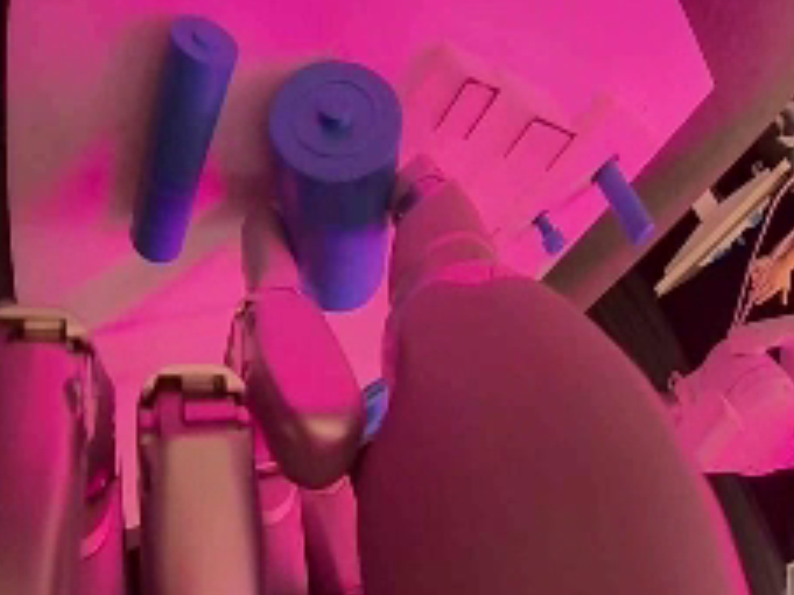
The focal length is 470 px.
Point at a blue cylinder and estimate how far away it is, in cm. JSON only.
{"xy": [201, 57], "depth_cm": 7.8}
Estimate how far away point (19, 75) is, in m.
0.069
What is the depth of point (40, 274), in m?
0.105
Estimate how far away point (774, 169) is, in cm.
124.4
